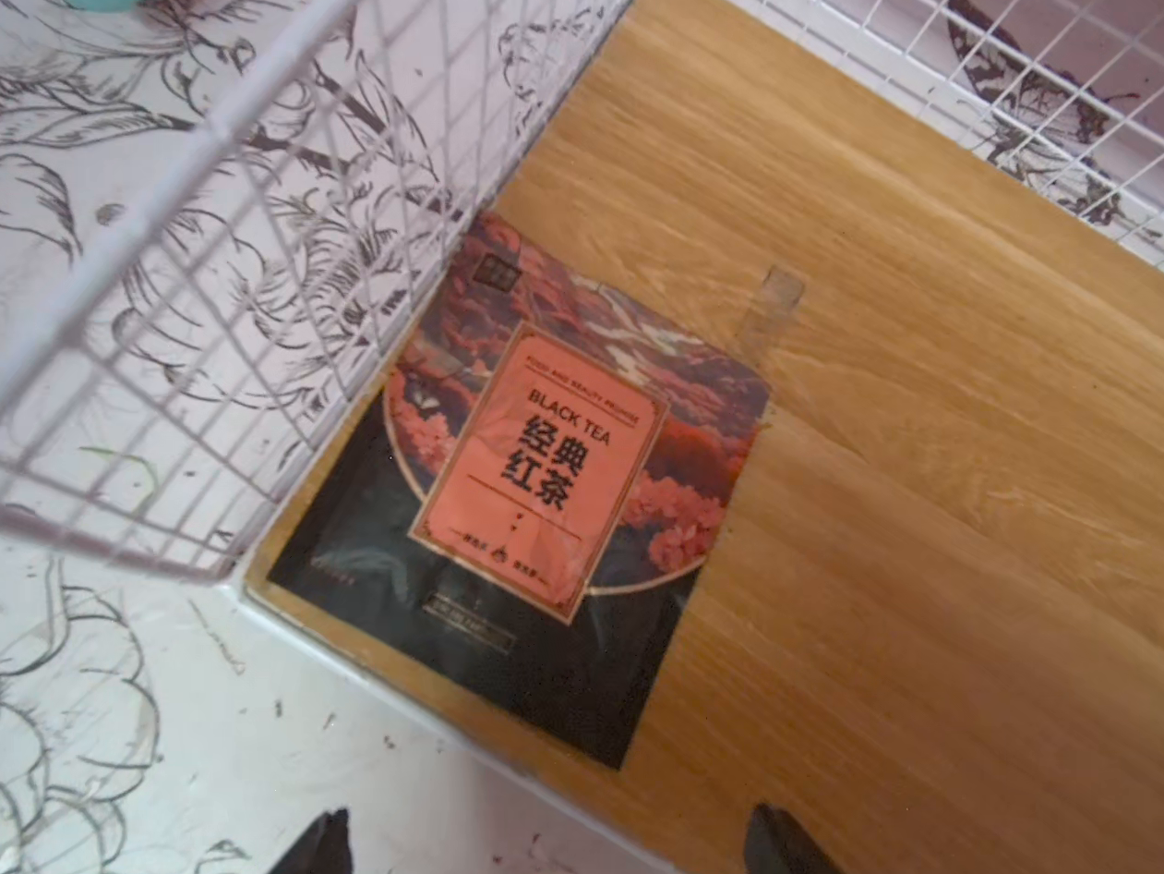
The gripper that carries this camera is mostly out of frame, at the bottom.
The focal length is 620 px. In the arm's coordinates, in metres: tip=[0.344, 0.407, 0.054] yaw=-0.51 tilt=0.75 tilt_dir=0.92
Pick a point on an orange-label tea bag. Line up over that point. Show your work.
Orange-label tea bag: pixel (521, 513)
Spot straight below the gripper: (531, 806)
Gap right in the picture ≈ -0.004 m
Gap up in the picture ≈ 0.055 m
Picture right, in the arm's axes = (cos(yaw), sin(yaw)) = (cos(-0.51), sin(-0.51)) = (0.873, -0.488)
Picture up, in the arm's axes = (-sin(yaw), cos(yaw)) = (0.488, 0.873)
Move = gap right × picture right + gap up × picture up = -0.004 × (0.873, -0.488) + 0.055 × (0.488, 0.873) = (0.023, 0.050) m
New position = tip + move = (0.344, 0.407) + (0.023, 0.050) = (0.367, 0.457) m
Length of the move = √(0.023² + 0.050²) = 0.055 m
Already lined up (within 0.02 m)? 0.055 ≥ 0.02, so no
